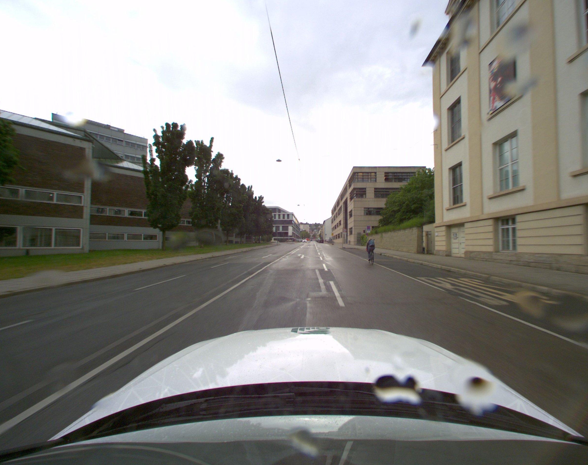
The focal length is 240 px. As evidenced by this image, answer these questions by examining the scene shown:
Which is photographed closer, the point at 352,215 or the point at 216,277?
the point at 216,277

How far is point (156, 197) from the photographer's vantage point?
25304 mm

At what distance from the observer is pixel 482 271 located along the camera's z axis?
978 cm

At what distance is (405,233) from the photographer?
25.0 metres

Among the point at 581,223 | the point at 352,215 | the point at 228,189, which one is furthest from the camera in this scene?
the point at 352,215

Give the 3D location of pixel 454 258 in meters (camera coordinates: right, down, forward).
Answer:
(11.21, 1.76, 15.84)

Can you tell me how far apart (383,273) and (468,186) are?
429 inches

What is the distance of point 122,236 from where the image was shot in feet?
95.8

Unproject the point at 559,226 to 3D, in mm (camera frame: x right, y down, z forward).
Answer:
(11352, -249, 9484)

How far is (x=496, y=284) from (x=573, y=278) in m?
2.49

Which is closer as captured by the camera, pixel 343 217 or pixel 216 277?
pixel 216 277

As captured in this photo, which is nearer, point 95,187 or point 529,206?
point 529,206

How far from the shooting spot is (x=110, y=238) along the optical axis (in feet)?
93.6

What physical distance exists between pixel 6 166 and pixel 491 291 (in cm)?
2536

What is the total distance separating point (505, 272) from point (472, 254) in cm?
628

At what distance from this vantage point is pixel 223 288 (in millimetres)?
7641

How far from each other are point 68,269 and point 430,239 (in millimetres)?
25838

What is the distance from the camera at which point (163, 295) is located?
6.98 meters

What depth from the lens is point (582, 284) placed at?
21.9 ft

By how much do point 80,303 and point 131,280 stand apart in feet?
11.8

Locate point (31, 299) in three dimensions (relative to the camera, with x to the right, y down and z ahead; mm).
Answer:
(-7313, 1857, 7040)

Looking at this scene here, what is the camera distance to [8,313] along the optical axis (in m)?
5.69

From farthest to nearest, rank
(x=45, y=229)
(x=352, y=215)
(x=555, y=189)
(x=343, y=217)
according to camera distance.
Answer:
(x=343, y=217) > (x=352, y=215) > (x=45, y=229) > (x=555, y=189)
